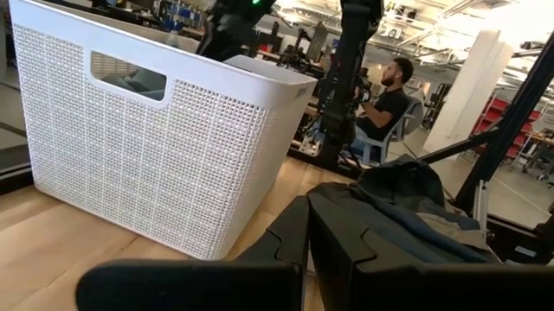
**Question:** Tell me the distance between the surface at (305,138) and the surface at (185,130). (Unit: mm)
**Answer:** 611 mm

**Question:** Tell me the distance between the camera and the surface at (176,170). (Unit: mm)
**Answer:** 263 mm

**Question:** How much distance lies between the surface at (535,78) and the surface at (176,170), point to point in mm?
**Answer:** 687 mm

**Question:** For the surface at (305,138) and the surface at (241,174), whose distance to the camera is larger?
**Answer:** the surface at (305,138)

**Question:** From the camera's viewpoint, is the surface at (329,104) closer in than the surface at (185,130)? Write 1 for yes and 0 for no.
**Answer:** 0

**Question:** camera to the surface at (226,111) distance pls
(Unit: mm)
**Answer:** 230 mm

